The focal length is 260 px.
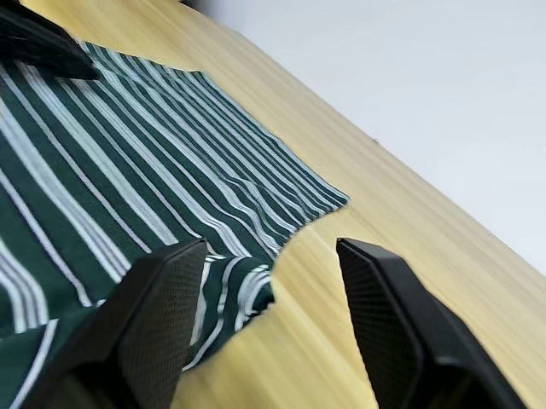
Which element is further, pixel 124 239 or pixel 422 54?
pixel 422 54

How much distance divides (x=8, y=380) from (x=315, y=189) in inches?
11.46

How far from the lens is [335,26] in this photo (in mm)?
691

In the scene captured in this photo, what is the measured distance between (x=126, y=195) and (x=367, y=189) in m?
0.339

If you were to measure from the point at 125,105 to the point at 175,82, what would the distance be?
5.10 inches

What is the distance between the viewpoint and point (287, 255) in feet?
0.672

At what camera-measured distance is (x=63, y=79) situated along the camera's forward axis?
221 mm

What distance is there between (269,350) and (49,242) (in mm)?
123

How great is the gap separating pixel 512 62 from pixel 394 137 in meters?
0.245

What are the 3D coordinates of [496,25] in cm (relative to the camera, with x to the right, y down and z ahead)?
(43.6, -38.1, 49.1)

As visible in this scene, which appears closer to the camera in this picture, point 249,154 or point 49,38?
point 49,38

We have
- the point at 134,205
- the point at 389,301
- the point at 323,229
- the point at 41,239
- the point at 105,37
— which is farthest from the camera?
the point at 105,37

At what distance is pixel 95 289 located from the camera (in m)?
0.121

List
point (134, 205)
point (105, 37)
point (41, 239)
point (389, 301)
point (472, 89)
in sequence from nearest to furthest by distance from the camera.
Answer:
point (389, 301)
point (41, 239)
point (134, 205)
point (105, 37)
point (472, 89)

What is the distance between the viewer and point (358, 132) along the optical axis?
2.151ft

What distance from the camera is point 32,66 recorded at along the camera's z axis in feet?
0.680

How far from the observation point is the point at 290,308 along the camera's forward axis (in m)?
0.167

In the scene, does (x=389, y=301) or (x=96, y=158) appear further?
(x=96, y=158)

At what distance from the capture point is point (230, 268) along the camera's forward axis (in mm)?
155

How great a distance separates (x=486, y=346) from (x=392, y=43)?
66.1 centimetres

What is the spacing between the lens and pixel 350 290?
0.089 metres

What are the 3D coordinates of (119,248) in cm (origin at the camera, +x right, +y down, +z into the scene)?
(-8.3, 1.5, 14.2)

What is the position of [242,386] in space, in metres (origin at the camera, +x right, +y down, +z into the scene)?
(-0.014, 0.079, 0.123)
